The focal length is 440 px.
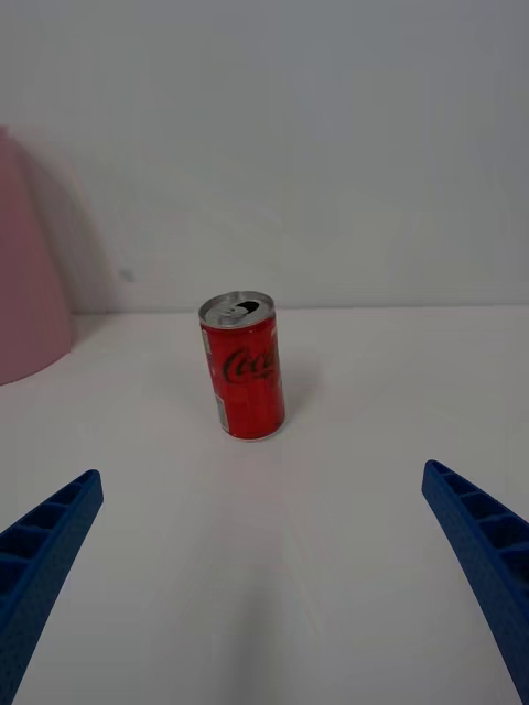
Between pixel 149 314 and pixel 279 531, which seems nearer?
pixel 279 531

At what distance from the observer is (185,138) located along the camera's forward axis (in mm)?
435

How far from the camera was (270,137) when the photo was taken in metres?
0.425

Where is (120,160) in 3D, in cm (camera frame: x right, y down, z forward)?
(-14.7, -20.7, 45.4)

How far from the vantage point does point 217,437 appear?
1.123ft

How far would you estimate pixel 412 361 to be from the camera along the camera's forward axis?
15.81 inches

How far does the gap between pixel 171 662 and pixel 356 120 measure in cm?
44.4

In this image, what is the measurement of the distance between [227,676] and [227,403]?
16.4cm

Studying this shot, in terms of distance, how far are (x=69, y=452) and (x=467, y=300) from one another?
0.433 metres

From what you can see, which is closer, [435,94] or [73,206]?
[435,94]

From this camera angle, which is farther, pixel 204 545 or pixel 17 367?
pixel 17 367

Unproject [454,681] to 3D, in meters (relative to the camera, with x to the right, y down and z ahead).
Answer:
(0.087, 0.145, 0.191)

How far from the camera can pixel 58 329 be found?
0.469 meters

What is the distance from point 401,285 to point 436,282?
0.125ft

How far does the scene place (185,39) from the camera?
1.277 ft

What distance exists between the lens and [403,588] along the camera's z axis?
227 mm

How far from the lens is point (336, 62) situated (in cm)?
38.5
